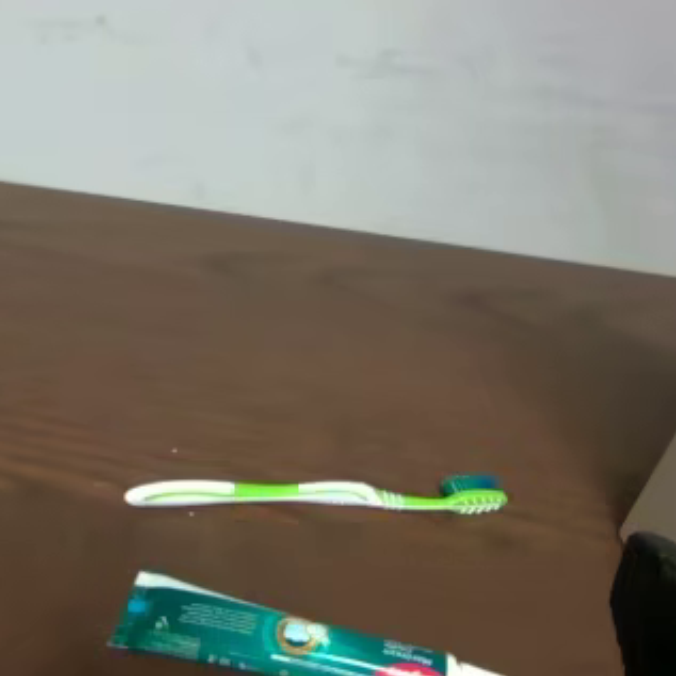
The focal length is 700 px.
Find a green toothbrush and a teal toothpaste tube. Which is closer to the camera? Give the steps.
Green toothbrush: pixel (470, 495), depth: about 34.9 cm
Teal toothpaste tube: pixel (190, 623), depth: about 26.0 cm
Comparison: 26.0 < 34.9
Answer: teal toothpaste tube
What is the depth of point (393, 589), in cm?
29.9
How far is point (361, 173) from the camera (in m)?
0.59
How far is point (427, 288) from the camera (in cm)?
54.5
